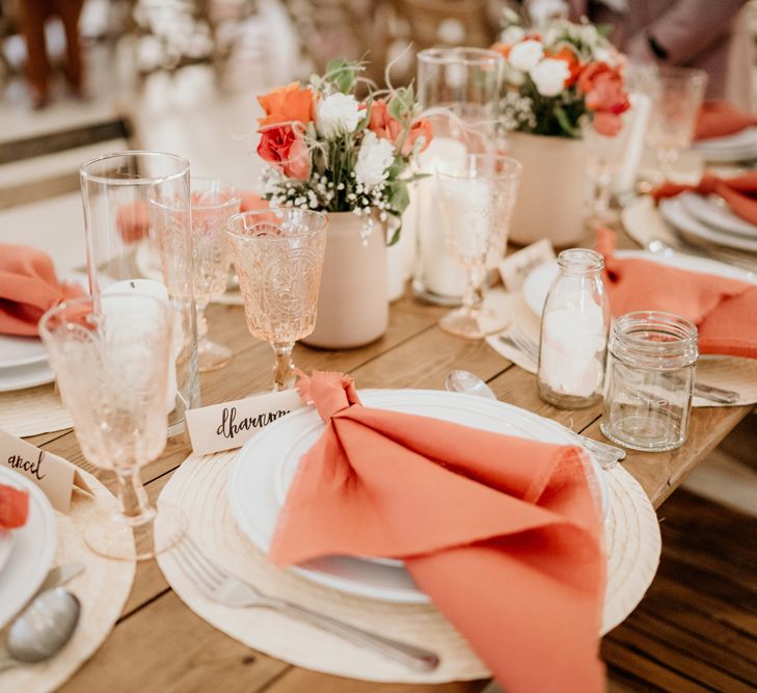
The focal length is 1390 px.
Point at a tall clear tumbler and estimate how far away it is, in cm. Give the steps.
Location: (146, 251)
Edge pixels: (122, 152), (182, 428)
Apparent size = sqrt((182 - 122)**2 + (428 - 152)**2) = 282 px
Real size ~ 23.0 cm
Depth = focal length * real size / apparent size = 1390 * 23.0 / 282 = 113.4 cm
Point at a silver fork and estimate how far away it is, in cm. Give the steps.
Location: (254, 596)
Edge pixels: (176, 557), (435, 667)
Apparent size = sqrt((435 - 176)**2 + (667 - 557)**2) = 281 px
Real size ~ 18.9 cm
Depth = focal length * real size / apparent size = 1390 * 18.9 / 281 = 93.5 cm
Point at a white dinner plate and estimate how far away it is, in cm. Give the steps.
Location: (306, 427)
Edge pixels: (235, 517), (559, 424)
Apparent size = sqrt((559 - 235)**2 + (517 - 424)**2) = 337 px
Real size ~ 25.0 cm
Depth = focal length * real size / apparent size = 1390 * 25.0 / 337 = 103.1 cm
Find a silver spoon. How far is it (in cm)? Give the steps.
Location: (488, 393)
Edge pixels: (449, 374), (619, 459)
Apparent size = sqrt((619 - 449)**2 + (459 - 374)**2) = 190 px
Real size ~ 16.7 cm
Depth = focal length * real size / apparent size = 1390 * 16.7 / 190 = 122.2 cm
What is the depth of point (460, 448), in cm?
100.3
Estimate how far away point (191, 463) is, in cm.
108.8
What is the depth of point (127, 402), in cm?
91.7
